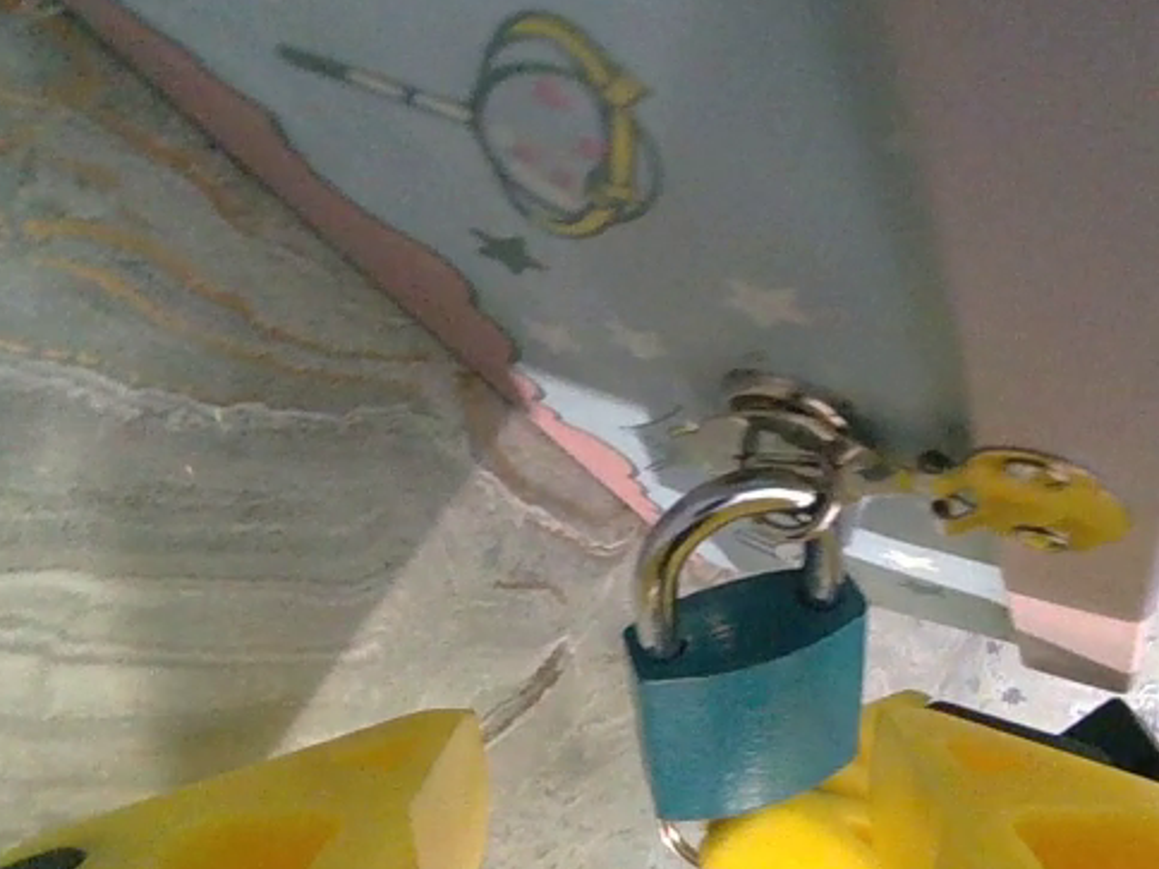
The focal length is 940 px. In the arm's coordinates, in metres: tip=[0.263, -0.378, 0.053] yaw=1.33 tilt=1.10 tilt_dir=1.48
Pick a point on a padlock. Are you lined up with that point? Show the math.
Padlock: pixel (748, 690)
Spot straight below the gripper: (676, 761)
Error right in the picture ≈ 0.004 m
Error up in the picture ≈ 0.007 m
Picture right, in the arm's axes = (cos(yaw), sin(yaw)) = (cos(1.33), sin(1.33)) = (0.238, 0.971)
Picture up, in the arm's axes = (-sin(yaw), cos(yaw)) = (-0.971, 0.238)
Move = error right · picture right + error up · picture up = 0.004 · (0.238, 0.971) + 0.007 · (-0.971, 0.238) = (-0.006, 0.006) m
New position = tip + move = (0.263, -0.378) + (-0.006, 0.006) = (0.257, -0.372) m
Distance to move = √((-0.006)² + 0.006²) = 0.008 m
Lined up (within 0.02 m)? 0.008 < 0.02, so yes
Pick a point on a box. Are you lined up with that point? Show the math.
Box: pixel (604, 49)
Spot straight below the gripper: (676, 761)
Error right in the picture ≈ -0.029 m
Error up in the picture ≈ 0.065 m
Picture right, in the arm's axes = (cos(yaw), sin(yaw)) = (cos(1.33), sin(1.33)) = (0.238, 0.971)
Picture up, in the arm's axes = (-sin(yaw), cos(yaw)) = (-0.971, 0.238)
Move = error right · picture right + error up · picture up = -0.029 · (0.238, 0.971) + 0.065 · (-0.971, 0.238) = (-0.070, -0.013) m
New position = tip + move = (0.263, -0.378) + (-0.070, -0.013) = (0.193, -0.391) m
Distance to move = √((-0.070)² + (-0.013)²) = 0.071 m
Lined up (within 0.02 m)? 0.071 ≥ 0.02, so no
